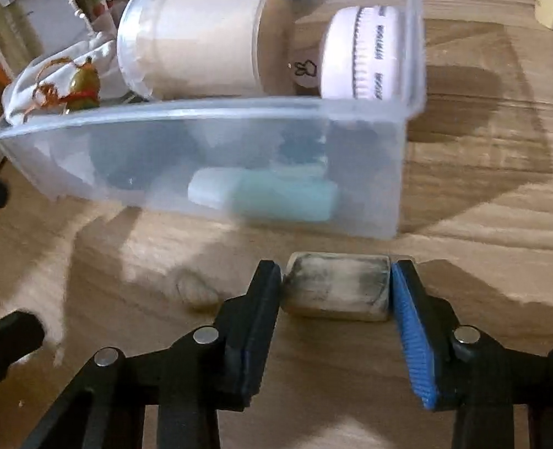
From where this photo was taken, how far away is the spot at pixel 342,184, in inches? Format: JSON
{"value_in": 4.2}

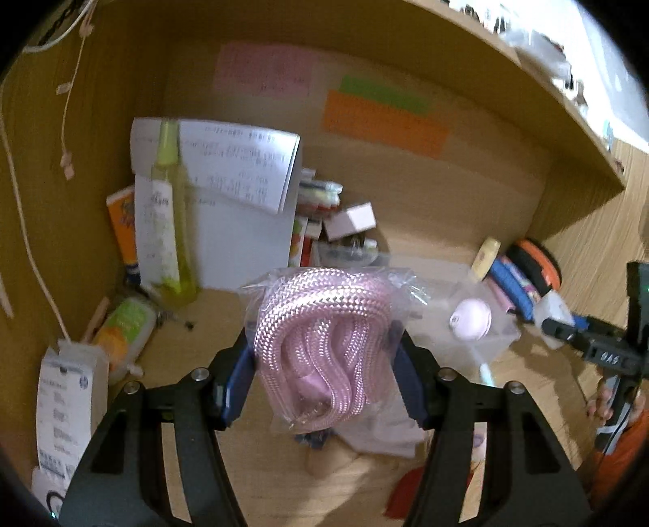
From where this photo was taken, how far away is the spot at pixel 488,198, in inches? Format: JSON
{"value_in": 16.2}

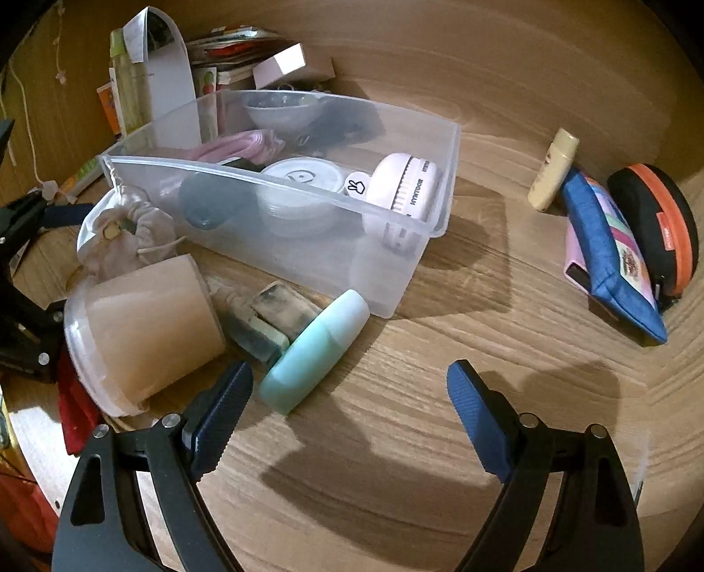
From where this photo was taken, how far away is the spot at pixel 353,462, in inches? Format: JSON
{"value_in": 4.2}

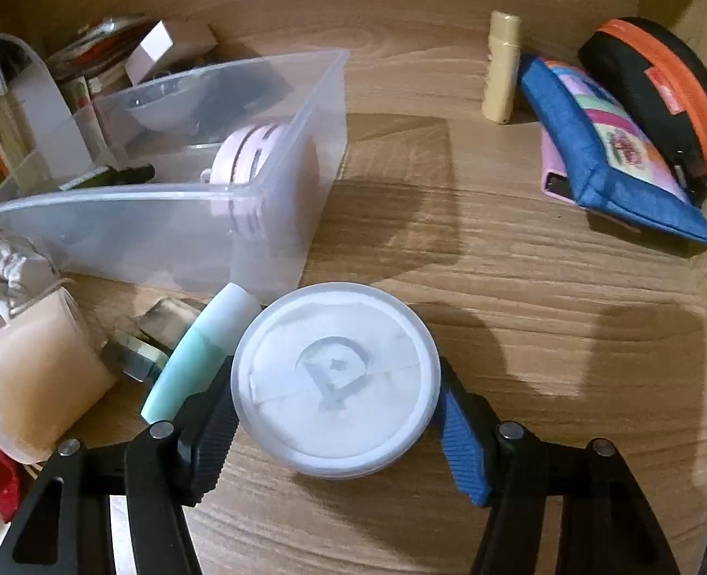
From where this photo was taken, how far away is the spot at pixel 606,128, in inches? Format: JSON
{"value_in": 5.3}

